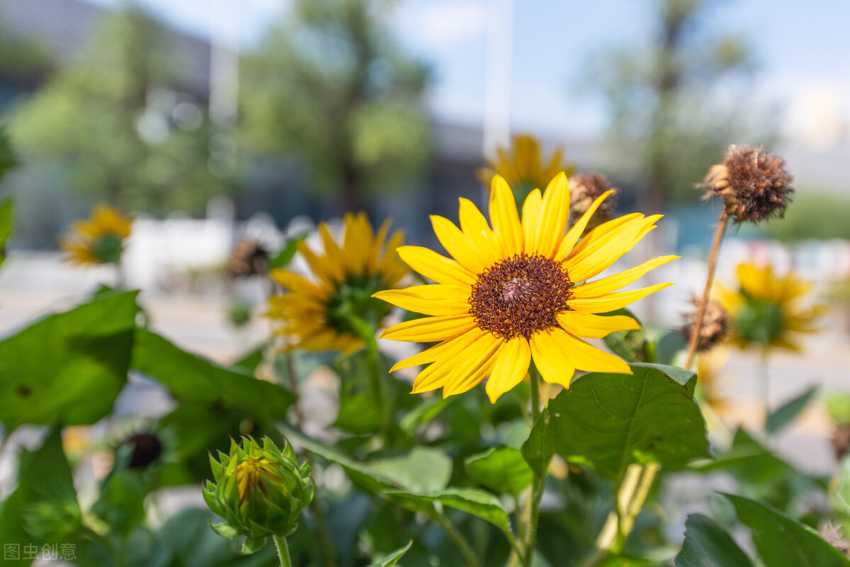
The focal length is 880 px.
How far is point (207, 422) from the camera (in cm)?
33.5
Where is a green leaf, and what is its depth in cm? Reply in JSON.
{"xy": [386, 469], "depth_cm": 27.8}
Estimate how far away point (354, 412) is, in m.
0.32
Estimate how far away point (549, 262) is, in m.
0.25
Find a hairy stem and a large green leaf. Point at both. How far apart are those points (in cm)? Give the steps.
Hairy stem: at (707, 290), depth ≈ 24.6 cm
Large green leaf: at (625, 420), depth ≈ 23.4 cm
Difference in the image plane ≈ 4.3 cm
Depth difference = 24.6 - 23.4 = 1.2 cm
Distance = √(difference in the image plane² + depth difference²) = √(4.3² + 1.2²) = 4.5 cm
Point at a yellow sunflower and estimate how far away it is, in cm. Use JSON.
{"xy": [518, 293], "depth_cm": 23.9}
